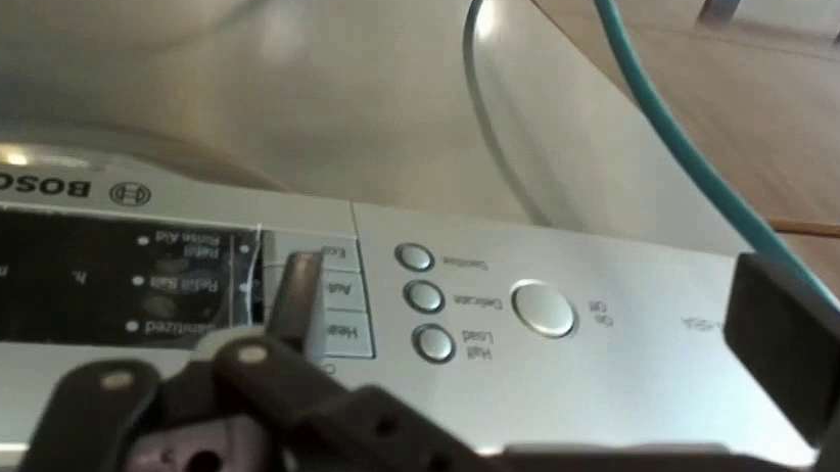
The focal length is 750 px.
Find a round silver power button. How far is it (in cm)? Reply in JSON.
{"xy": [543, 308], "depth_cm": 23.8}
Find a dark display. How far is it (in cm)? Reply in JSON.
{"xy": [0, 267], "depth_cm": 19.4}
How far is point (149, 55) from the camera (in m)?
0.361
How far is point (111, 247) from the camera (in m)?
0.208
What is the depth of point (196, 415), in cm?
11.0
